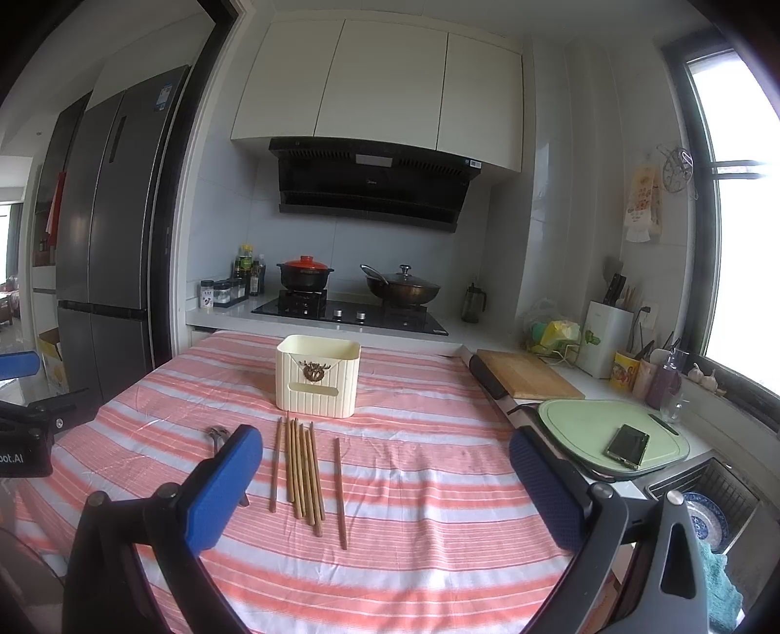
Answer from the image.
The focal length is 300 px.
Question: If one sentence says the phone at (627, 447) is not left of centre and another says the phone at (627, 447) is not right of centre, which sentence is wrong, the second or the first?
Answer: the second

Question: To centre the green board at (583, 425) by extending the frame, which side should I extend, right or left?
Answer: right

